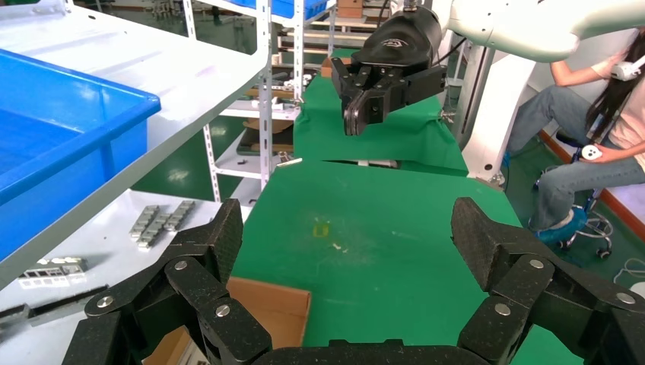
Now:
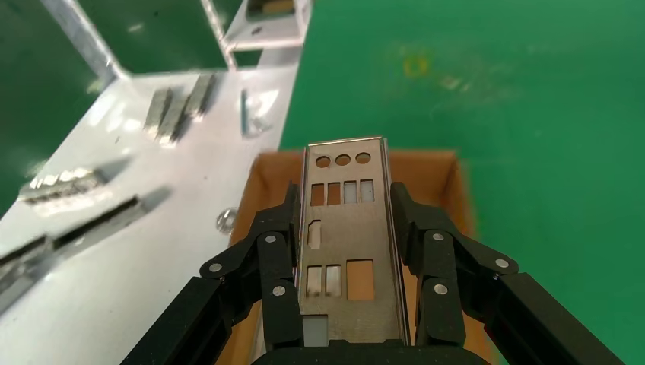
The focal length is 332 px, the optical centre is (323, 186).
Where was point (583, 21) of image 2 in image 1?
[428, 221]
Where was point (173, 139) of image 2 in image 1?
[149, 245]
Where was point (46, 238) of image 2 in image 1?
[24, 306]
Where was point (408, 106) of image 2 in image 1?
[306, 257]
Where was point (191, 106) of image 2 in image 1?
[170, 222]
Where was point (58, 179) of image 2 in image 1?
[51, 260]
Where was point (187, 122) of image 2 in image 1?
[164, 233]
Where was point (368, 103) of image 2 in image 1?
[283, 250]
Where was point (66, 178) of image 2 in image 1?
[57, 261]
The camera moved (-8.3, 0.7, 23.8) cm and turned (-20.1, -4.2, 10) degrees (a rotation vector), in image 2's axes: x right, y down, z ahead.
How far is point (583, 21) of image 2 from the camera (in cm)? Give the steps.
Match in image 1: (428, 221)
Lens distortion: small
Without the rotation = (428, 221) rotated by (20.1, 4.2, -10) degrees = (454, 80)
Parallax in x = 454 − 583 = -129 px
Pixels from centre = 454 − 323 = 131 px
Depth = (focal length × move right − pixels from centre × move ahead) ÷ parallax = (332 × (-8.3) − 131 × 23.8) ÷ (-129) = (-2755.6 − 3117.8) ÷ (-129) = -5873.4 ÷ (-129) = 45.5 cm
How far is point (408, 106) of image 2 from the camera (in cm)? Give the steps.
Match in image 1: (306, 257)
Lens distortion: small
Without the rotation = (306, 257) rotated by (20.1, 4.2, -10) degrees = (333, 139)
Parallax in x = 333 − 408 = -75 px
Pixels from centre = 333 − 323 = 10 px
Depth = (focal length × move right − pixels from centre × move ahead) ÷ parallax = (332 × (-8.3) − 10 × 23.8) ÷ (-75) = (-2755.6 − 238) ÷ (-75) = -2993.6 ÷ (-75) = 39.9 cm
